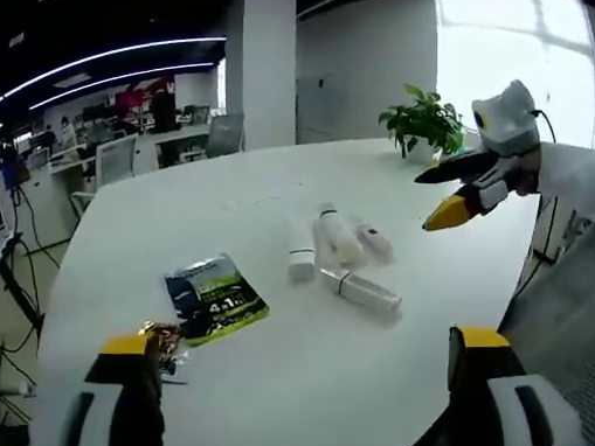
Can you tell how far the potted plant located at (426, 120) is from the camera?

86.9 centimetres

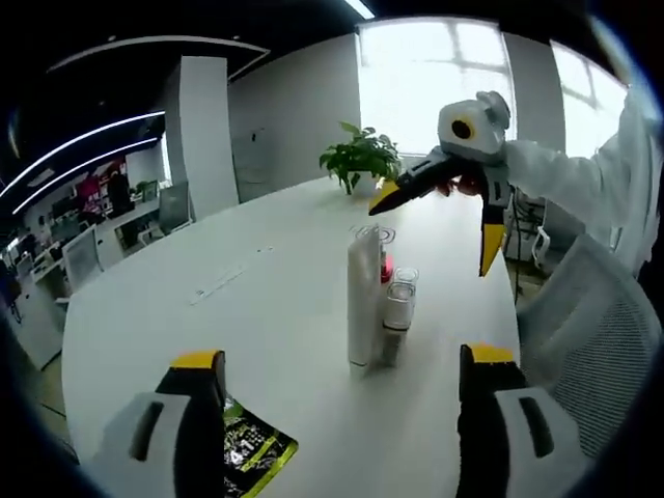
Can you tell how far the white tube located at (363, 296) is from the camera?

17.2 centimetres

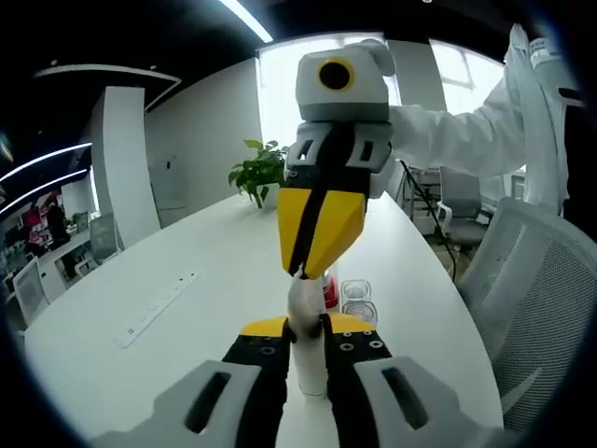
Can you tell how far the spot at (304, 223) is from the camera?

10.8 centimetres

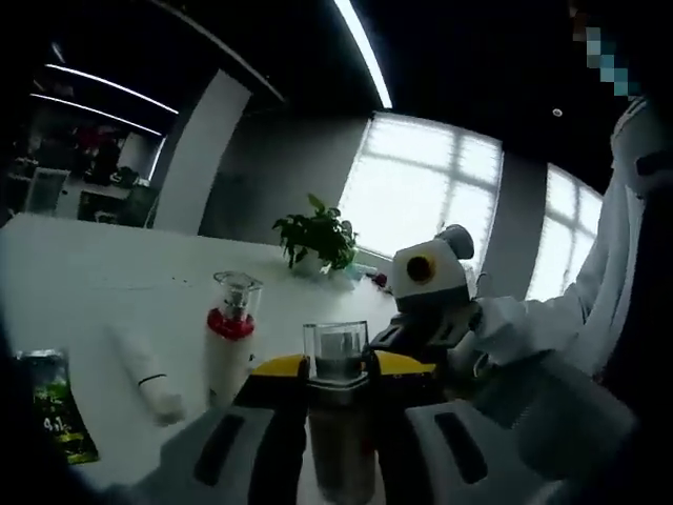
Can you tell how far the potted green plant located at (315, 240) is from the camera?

94.4 centimetres

